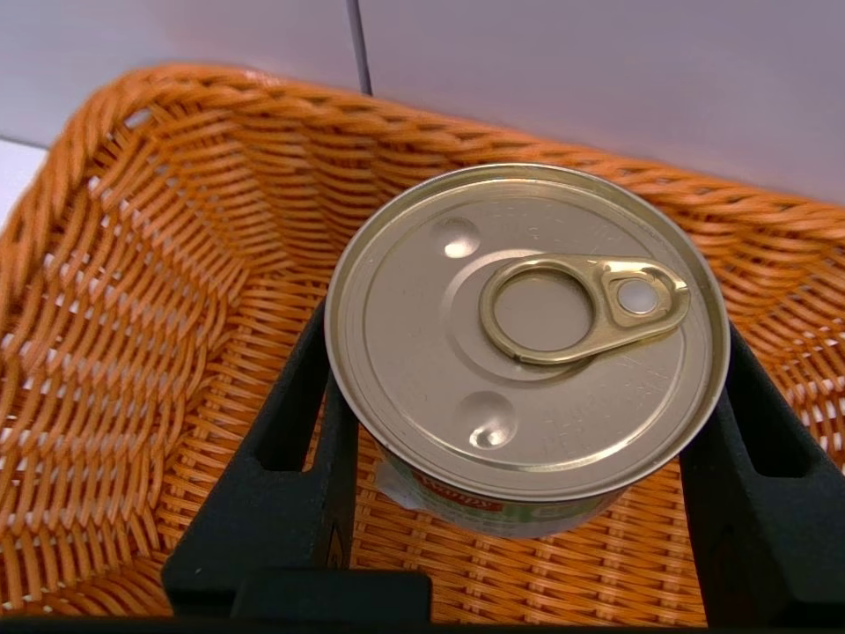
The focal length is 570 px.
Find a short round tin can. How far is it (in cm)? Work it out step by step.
Pixel: (527, 324)
Endpoints: (434, 179), (622, 490)
Span in pixels = √((622 − 434)² + (490 − 179)²) = 363 px
Real span ≈ 6.3 cm
Distance from the camera = focal length × real span / span in pixels = 570 × 6.3 / 363 = 9.9 cm
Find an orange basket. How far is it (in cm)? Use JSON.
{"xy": [222, 168], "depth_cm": 20.5}
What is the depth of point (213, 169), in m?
0.20
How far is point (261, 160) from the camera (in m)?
0.20
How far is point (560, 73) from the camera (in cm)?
16.1
